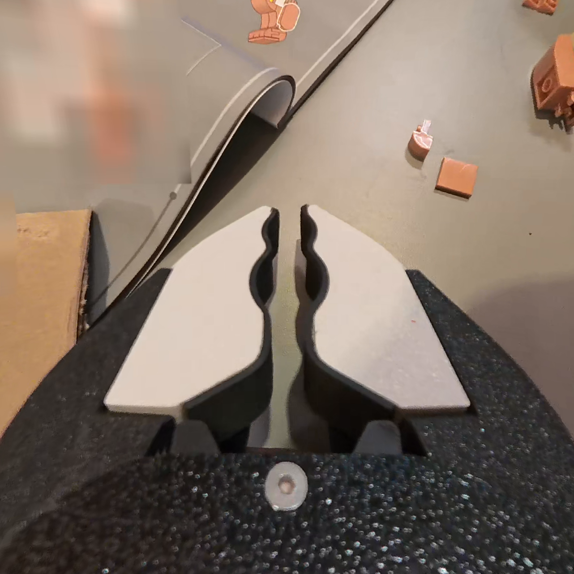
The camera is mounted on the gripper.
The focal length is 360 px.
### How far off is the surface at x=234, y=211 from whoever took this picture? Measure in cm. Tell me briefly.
The z-distance from the camera to the surface at x=234, y=211 is 16.4 cm.

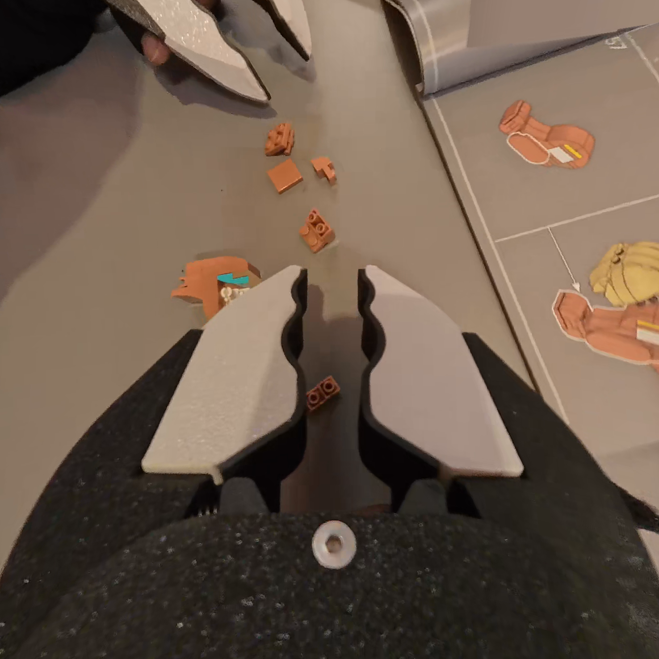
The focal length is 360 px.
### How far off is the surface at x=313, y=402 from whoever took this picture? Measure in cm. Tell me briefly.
The z-distance from the camera to the surface at x=313, y=402 is 16.5 cm.

